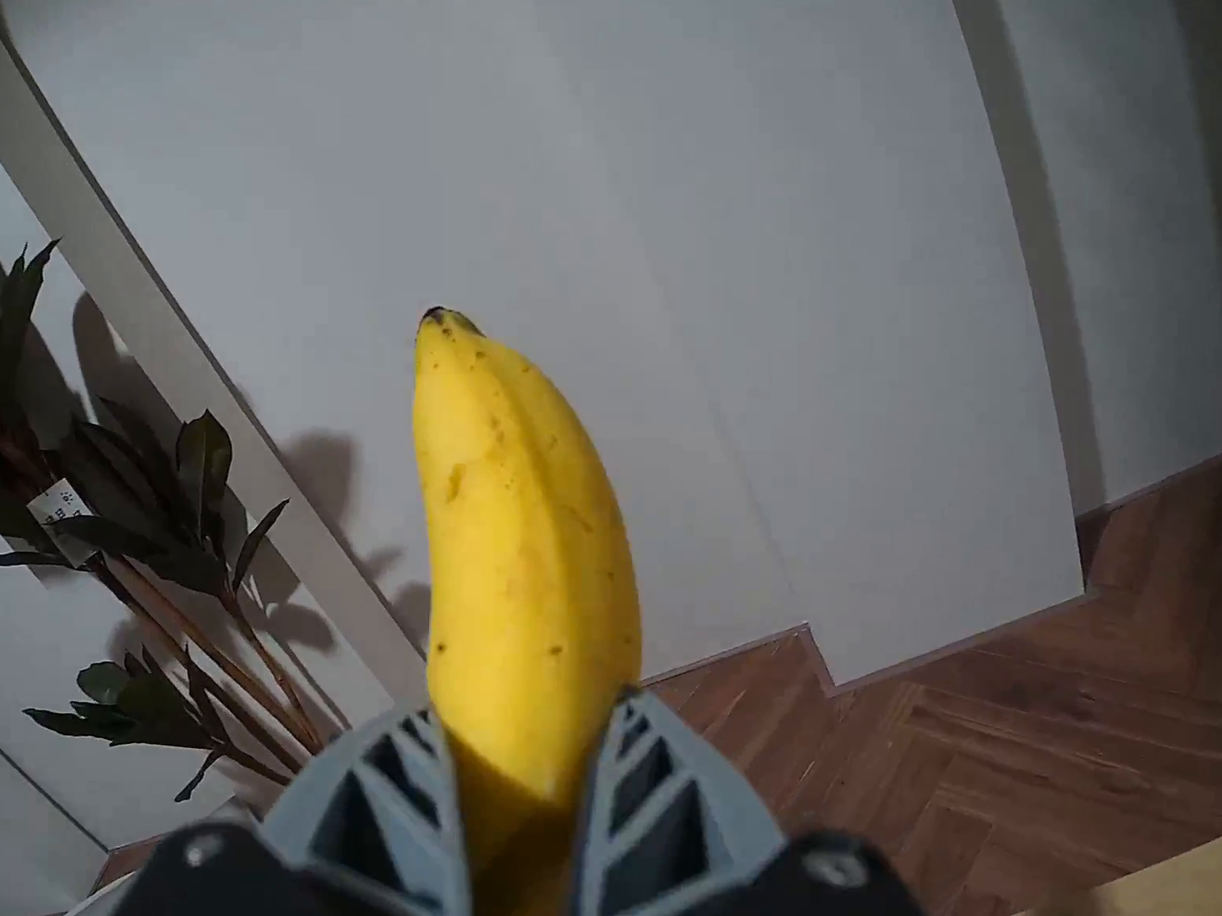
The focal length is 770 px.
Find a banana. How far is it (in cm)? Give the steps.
Position in the image: (534, 655)
Opposite edges: (428, 686), (638, 673)
Size in pixels = √((638 - 428)² + (686 - 673)²) = 210 px
Actual size ≈ 3.2 cm
Depth = focal length × actual size / size in pixels = 770 × 3.2 / 210 = 11.7 cm
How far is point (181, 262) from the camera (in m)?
1.326
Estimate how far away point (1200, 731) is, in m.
0.992
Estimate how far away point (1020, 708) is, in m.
1.204
